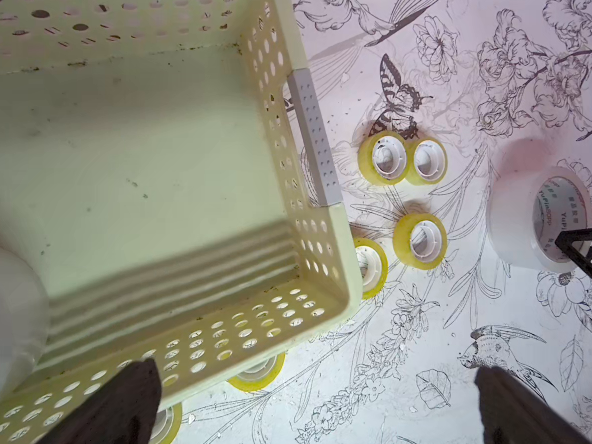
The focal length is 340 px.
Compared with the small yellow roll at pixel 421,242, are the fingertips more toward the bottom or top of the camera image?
Bottom
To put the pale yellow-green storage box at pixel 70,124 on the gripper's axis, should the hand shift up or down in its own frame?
Up
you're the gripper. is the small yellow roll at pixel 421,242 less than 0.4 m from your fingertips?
Yes
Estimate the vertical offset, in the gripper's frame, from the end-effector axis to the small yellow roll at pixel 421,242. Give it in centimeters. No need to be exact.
10 cm down
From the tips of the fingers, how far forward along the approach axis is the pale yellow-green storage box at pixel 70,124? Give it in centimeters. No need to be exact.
Approx. 16 cm
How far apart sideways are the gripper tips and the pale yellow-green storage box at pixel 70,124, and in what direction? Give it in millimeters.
168 mm left
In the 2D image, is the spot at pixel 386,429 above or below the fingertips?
Below
